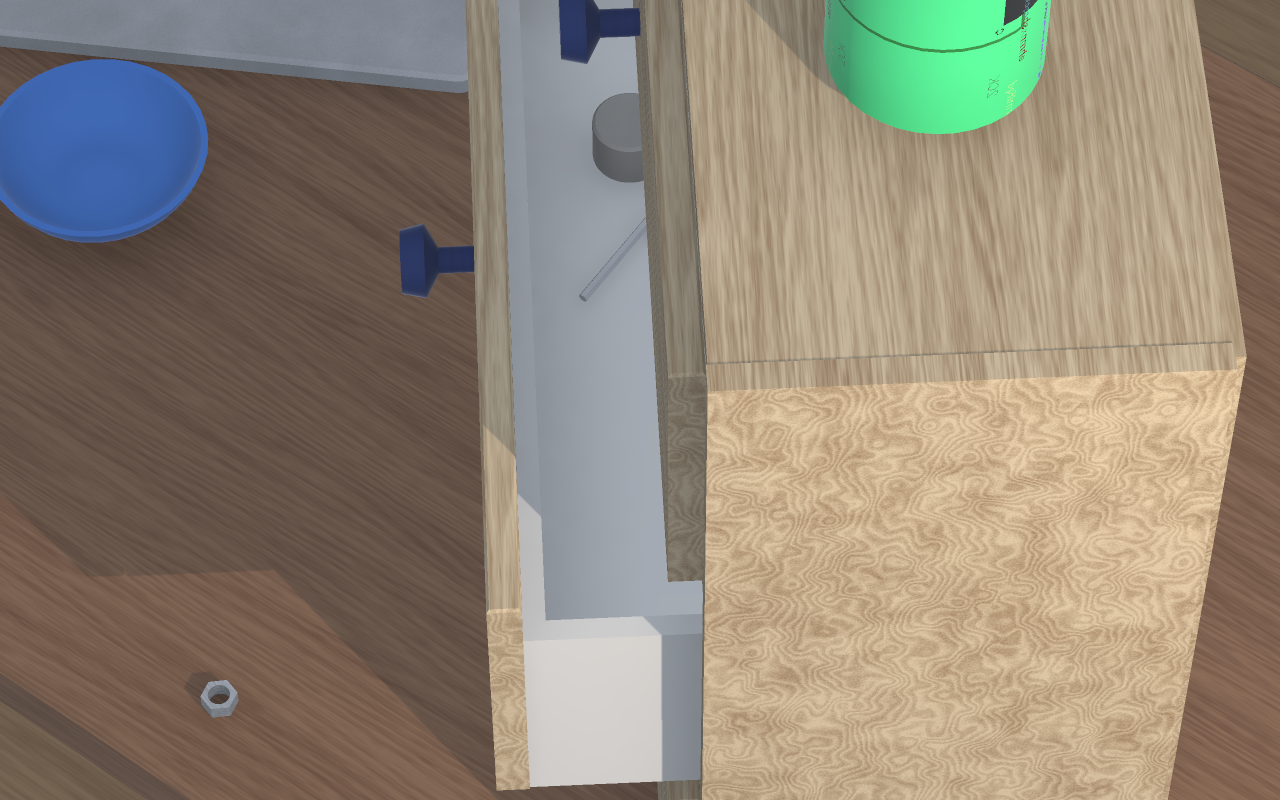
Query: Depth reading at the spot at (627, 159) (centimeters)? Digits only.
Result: 183
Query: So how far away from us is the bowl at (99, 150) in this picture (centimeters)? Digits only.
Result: 203
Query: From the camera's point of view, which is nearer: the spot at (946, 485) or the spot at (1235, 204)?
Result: spot at (946, 485)
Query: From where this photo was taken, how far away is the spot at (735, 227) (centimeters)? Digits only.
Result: 149
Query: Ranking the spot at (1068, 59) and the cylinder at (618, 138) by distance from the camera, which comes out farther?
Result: cylinder at (618, 138)
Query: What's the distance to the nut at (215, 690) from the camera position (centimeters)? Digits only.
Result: 188
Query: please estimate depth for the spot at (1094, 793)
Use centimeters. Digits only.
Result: 168
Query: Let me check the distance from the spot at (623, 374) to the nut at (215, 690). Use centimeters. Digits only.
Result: 23
